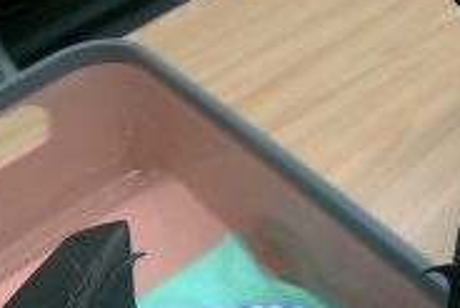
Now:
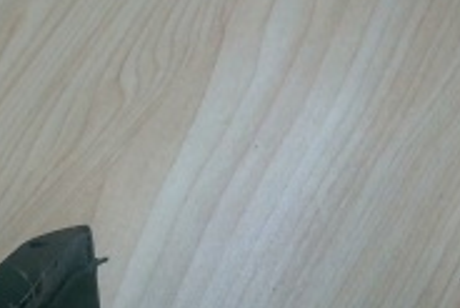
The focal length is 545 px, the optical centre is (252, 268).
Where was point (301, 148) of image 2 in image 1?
out of view
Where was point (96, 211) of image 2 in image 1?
out of view
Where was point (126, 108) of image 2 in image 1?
out of view
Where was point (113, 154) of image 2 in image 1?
out of view
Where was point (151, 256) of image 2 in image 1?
out of view
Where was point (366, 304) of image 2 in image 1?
out of view
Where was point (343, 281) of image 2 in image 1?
out of view
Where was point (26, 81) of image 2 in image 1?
[414, 172]
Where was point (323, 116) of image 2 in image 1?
out of view
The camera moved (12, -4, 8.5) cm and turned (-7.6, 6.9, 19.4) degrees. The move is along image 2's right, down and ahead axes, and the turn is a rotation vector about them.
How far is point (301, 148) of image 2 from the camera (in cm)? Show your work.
Same point in image 1: out of view, so can't triangulate
Estimated depth ≈ 17.9 cm
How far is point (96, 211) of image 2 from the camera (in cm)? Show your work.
Same point in image 1: out of view, so can't triangulate
Estimated depth ≈ 18.9 cm
